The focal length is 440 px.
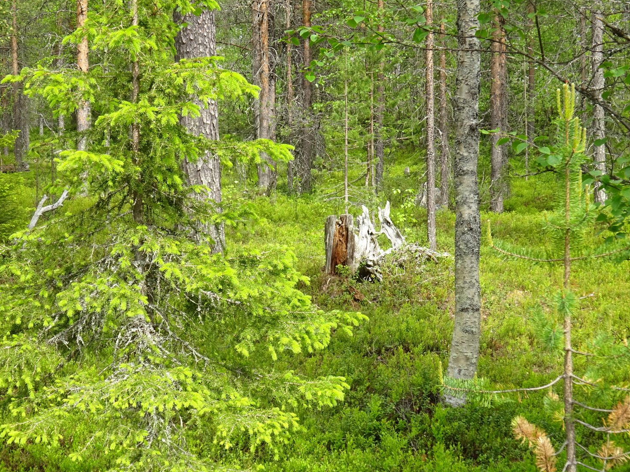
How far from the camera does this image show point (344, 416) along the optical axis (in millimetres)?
5528

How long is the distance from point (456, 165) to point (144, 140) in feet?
12.0

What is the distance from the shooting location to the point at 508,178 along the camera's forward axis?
18125 mm

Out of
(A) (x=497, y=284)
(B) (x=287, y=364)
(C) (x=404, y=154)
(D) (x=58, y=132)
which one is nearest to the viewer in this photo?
(D) (x=58, y=132)

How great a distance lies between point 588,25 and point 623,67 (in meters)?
14.8

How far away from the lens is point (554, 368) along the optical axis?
6.50 metres

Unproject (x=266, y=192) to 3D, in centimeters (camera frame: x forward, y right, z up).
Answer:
(1795, -196, 176)

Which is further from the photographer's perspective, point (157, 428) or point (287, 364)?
point (287, 364)

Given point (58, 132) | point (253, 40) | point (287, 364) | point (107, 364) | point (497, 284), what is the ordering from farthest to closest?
point (253, 40)
point (497, 284)
point (287, 364)
point (58, 132)
point (107, 364)

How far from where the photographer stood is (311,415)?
5733 millimetres

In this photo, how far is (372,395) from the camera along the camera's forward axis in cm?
588

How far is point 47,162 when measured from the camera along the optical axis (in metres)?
20.3

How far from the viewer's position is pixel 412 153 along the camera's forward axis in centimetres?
2931

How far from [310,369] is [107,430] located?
3686 mm

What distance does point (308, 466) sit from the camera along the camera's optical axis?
4.81 metres

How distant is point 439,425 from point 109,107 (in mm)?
4864

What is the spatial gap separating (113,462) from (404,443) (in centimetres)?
328

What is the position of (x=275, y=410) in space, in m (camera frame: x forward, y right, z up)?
(3.14, -0.28, -1.25)

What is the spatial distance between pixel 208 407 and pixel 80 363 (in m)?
1.29

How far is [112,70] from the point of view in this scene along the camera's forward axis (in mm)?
3911

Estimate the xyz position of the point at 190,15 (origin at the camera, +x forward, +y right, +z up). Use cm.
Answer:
(712, -199, 355)

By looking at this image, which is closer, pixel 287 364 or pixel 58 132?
pixel 58 132
